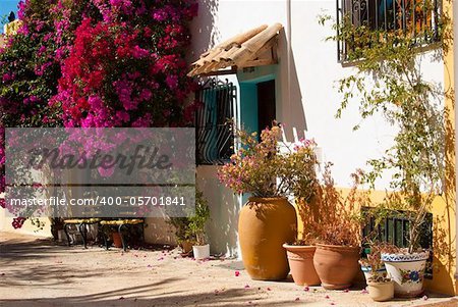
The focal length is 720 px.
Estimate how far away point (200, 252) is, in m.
12.023
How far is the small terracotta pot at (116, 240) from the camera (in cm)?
1428.1
